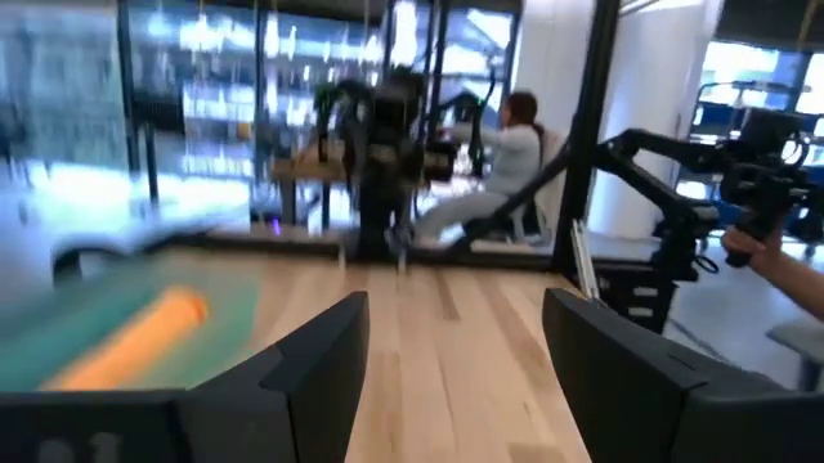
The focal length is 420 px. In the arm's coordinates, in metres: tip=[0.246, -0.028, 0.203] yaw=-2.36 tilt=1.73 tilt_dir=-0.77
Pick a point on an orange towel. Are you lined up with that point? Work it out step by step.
Orange towel: at (112, 365)
Spot straight below the gripper: below the picture
Offset right in the picture: about -0.248 m
Offset up in the picture: about 0.206 m
Picture right, in the arm's axes = (cos(yaw), sin(yaw)) = (cos(-2.36), sin(-2.36)) = (-0.710, -0.704)
Picture up, in the arm's axes = (-sin(yaw), cos(yaw)) = (0.704, -0.710)
Move = offset right * picture right + offset up * picture up = -0.248 * (-0.710, -0.704) + 0.206 * (0.704, -0.710) = (0.321, 0.028) m
New position = tip + move = (0.246, -0.028) + (0.321, 0.028) = (0.567, 0.000) m
Length of the move = sqrt(0.321^2 + 0.028^2) = 0.322 m
Lined up (within 0.02 m)? 0.322 >= 0.02, so no
